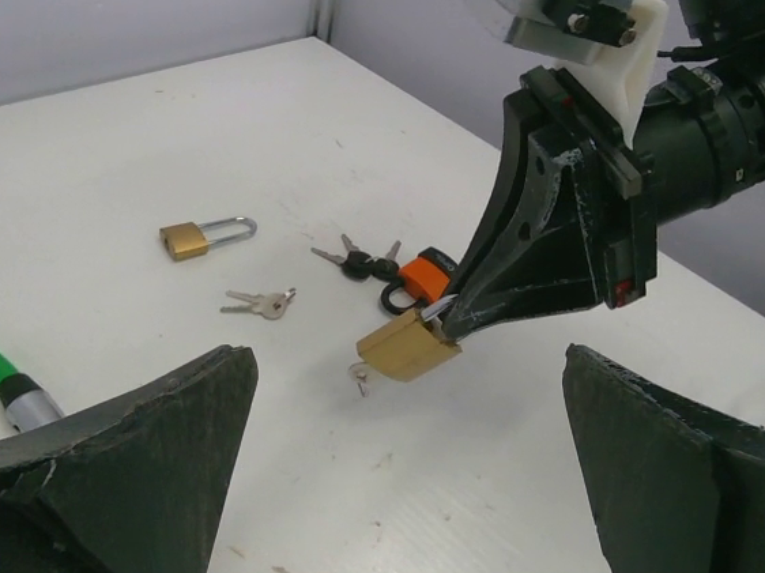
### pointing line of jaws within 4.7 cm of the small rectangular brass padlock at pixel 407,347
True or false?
False

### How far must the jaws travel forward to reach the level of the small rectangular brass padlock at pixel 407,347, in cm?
7.8

